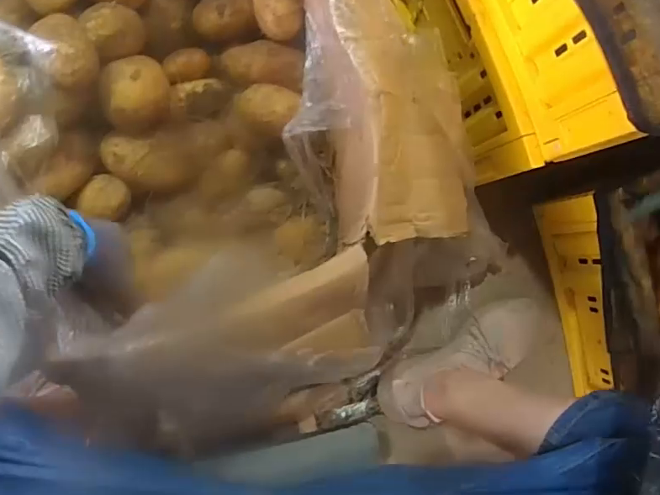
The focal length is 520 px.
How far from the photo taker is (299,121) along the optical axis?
482mm

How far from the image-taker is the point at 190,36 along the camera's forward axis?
57.3cm

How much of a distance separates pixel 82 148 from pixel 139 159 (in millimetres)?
72

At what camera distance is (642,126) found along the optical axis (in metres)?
0.318

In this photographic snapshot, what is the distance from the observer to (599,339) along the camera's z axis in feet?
2.134

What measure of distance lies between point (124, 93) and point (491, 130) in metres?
0.386

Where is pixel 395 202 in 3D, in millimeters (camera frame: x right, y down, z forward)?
(56, -38, 436)

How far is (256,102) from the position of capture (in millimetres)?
530

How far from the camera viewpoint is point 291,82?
1.762 feet

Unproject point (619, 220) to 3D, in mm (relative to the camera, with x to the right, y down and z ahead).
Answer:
(317, -32, 497)

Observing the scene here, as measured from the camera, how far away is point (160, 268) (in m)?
0.549

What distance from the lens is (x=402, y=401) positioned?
2.033ft

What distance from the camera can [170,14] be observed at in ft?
1.802

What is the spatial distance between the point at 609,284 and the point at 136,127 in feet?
1.855

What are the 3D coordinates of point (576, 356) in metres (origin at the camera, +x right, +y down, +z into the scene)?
(0.377, 0.155, 0.702)
